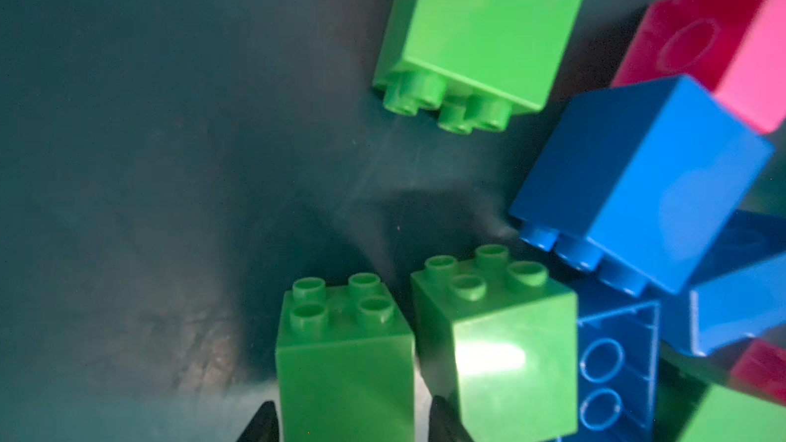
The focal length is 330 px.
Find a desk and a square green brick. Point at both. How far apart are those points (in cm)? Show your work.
Desk: pixel (62, 153), depth ≈ 8.7 cm
Square green brick: pixel (346, 348), depth ≈ 7.3 cm
Difference in the image plane ≈ 8.6 cm
Depth difference = 8.7 − 7.3 = 1.4 cm
Total distance = √(difference in the image plane² + depth difference²) = √(8.6² + 1.4²) = 8.7 cm
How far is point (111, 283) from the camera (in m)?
0.10
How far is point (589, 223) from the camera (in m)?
0.08
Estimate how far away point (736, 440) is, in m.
0.10
